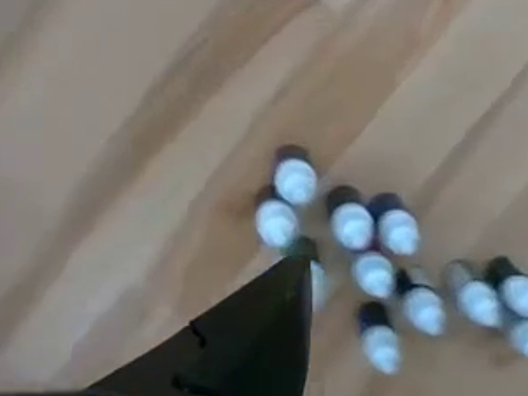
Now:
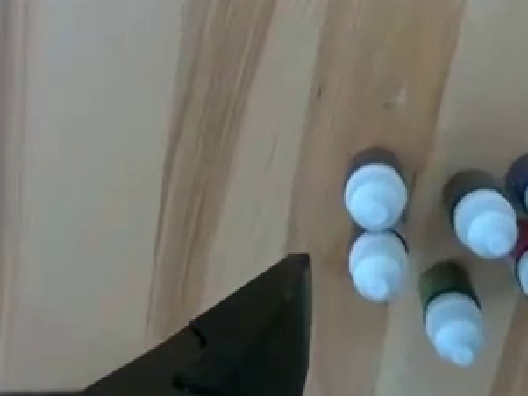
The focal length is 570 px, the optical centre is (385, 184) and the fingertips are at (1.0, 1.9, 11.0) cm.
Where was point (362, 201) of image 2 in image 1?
[288, 182]
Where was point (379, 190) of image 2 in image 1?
[302, 180]
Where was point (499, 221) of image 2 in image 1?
[363, 228]
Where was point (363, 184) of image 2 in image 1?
[296, 173]
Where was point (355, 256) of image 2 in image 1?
[266, 213]
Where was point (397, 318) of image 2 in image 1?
[261, 261]
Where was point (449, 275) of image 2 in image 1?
[309, 247]
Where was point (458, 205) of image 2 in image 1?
[339, 208]
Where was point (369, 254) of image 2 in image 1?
[277, 216]
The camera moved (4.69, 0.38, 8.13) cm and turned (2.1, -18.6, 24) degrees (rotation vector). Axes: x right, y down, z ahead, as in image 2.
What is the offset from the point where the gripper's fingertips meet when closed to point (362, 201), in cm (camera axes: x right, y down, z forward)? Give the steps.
Same point in image 1: (288, 182)
Lens distortion: small
Without the rotation = (288, 182) rotated by (-2.1, 18.6, -24) degrees = (481, 204)
Disparity in x = 481 − 362 = 119 px
Pixels from centre = 481 − 385 = 96 px
Depth = (focal length × move right − pixels from centre × move ahead) ÷ disparity = (570 × 4.69 − 96 × 8.13) ÷ 119 = (2673.3 − 780.48) ÷ 119 = 1892.82 ÷ 119 = 15.9 cm
Right of the camera = (x − centre x) × depth ÷ focal length = (362 − 385) × 15.9 ÷ 570 = -0.6 cm
Down from the camera = (y − centre y) × depth ÷ focal length = (201 − 184) × 15.9 ÷ 570 = 0.5 cm
Offset = (right, down, depth) − fingertips = (-0.6, 0.5, 15.9) − (1.0, 1.9, 11.0) = (-1.6, -1.4, 4.9) cm
Between the fingers? no
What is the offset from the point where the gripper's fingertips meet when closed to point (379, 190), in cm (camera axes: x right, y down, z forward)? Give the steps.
Same point in image 1: (302, 180)
Lens distortion: small
Without the rotation = (302, 180) rotated by (-2.1, 18.6, -24) degrees = (493, 196)
Disparity in x = 493 − 379 = 114 px
Pixels from centre = 493 − 385 = 108 px
Depth = (focal length × move right − pixels from centre × move ahead) ÷ disparity = (570 × 4.69 − 108 × 8.13) ÷ 114 = (2673.3 − 878.04) ÷ 114 = 1795.26 ÷ 114 = 15.7 cm
Right of the camera = (x − centre x) × depth ÷ focal length = (379 − 385) × 15.7 ÷ 570 = -0.2 cm
Down from the camera = (y − centre y) × depth ÷ focal length = (190 − 184) × 15.7 ÷ 570 = 0.2 cm
Offset = (right, down, depth) − fingertips = (-0.2, 0.2, 15.7) − (1.0, 1.9, 11.0) = (-1.2, -1.7, 4.7) cm
Between the fingers? no
